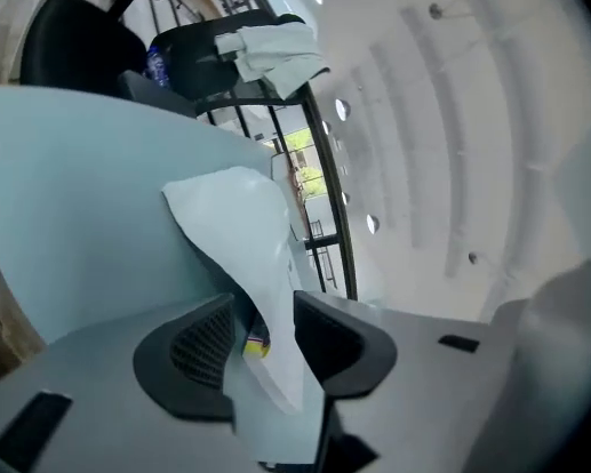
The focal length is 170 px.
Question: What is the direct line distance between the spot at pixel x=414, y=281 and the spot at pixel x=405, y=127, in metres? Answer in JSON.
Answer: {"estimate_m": 3.82}

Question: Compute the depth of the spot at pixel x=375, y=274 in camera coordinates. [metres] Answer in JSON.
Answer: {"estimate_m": 4.82}

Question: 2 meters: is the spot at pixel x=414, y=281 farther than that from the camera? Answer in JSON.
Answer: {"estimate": true}

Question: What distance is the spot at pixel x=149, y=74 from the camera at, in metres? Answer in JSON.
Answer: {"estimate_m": 0.29}

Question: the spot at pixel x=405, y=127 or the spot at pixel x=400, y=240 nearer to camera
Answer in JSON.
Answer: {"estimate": "spot at pixel x=405, y=127"}

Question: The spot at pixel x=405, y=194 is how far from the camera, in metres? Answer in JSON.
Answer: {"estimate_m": 4.43}

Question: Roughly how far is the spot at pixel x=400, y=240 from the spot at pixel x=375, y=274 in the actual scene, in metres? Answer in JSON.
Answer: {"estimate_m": 1.59}

